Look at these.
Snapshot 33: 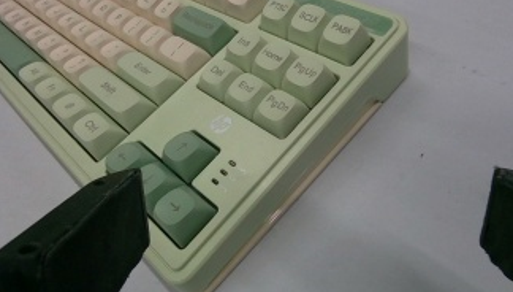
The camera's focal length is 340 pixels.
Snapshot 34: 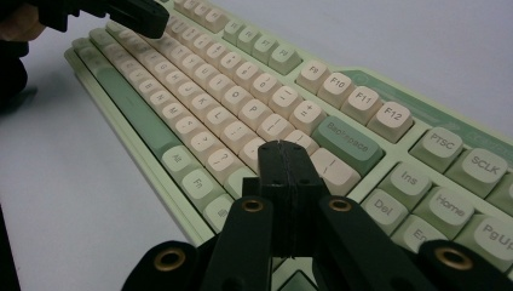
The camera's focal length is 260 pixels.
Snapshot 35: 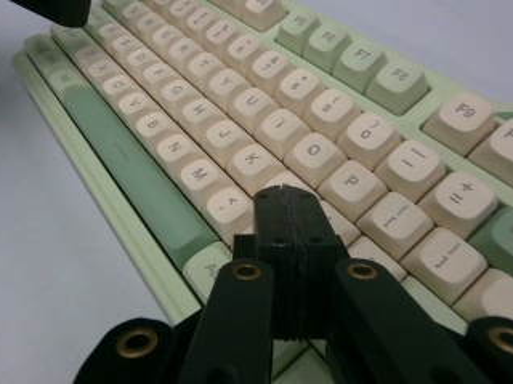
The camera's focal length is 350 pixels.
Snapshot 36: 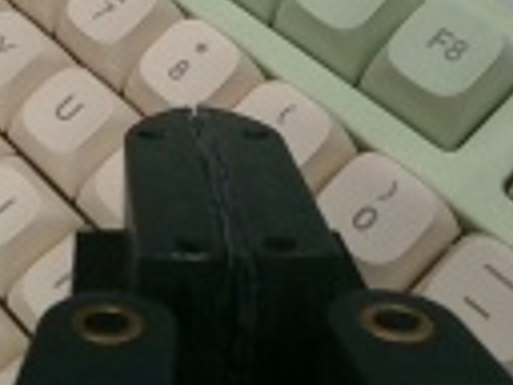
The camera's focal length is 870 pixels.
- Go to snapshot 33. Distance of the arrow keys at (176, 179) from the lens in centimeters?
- Maybe 13.7 cm.
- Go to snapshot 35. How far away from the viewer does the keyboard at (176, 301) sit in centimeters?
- 11.5 cm from the camera.
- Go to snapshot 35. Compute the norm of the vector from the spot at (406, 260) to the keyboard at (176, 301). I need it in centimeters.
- I'd say 7.4 cm.
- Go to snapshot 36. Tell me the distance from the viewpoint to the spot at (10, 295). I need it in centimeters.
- Its depth is about 12.7 cm.
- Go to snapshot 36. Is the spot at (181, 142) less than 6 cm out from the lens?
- Nope
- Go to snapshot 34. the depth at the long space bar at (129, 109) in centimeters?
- Its depth is about 18.9 cm.
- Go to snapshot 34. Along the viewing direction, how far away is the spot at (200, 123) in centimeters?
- Its depth is about 17.2 cm.
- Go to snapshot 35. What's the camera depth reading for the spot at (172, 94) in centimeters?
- Its depth is about 16.0 cm.
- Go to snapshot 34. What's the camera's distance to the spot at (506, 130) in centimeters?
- The spot at (506, 130) sits about 16.7 cm away.
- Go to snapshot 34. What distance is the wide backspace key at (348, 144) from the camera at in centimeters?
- Approximately 13.8 cm.
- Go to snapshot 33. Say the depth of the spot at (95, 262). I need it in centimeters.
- Approximately 7.1 cm.
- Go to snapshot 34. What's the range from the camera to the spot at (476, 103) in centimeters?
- Its depth is about 18.2 cm.
